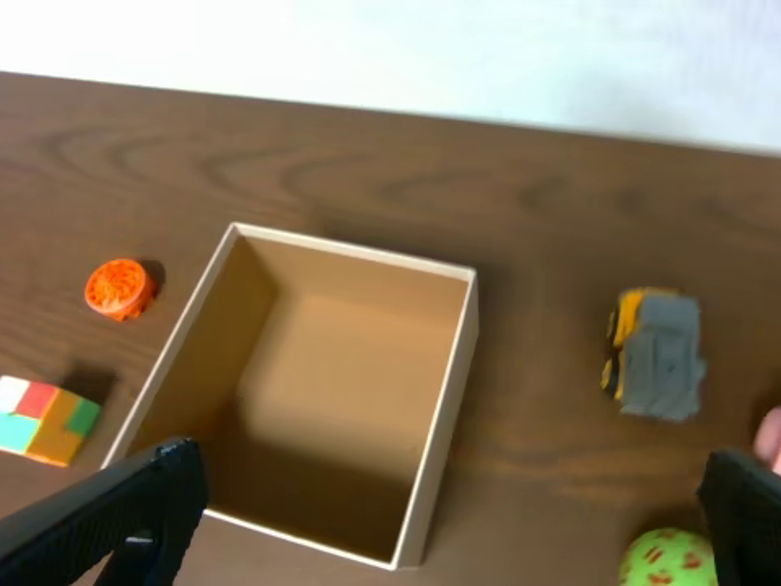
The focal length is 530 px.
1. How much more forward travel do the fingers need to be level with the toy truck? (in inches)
Roughly 8.9 inches.
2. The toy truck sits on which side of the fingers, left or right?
Right.
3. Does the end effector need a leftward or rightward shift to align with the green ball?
Right.
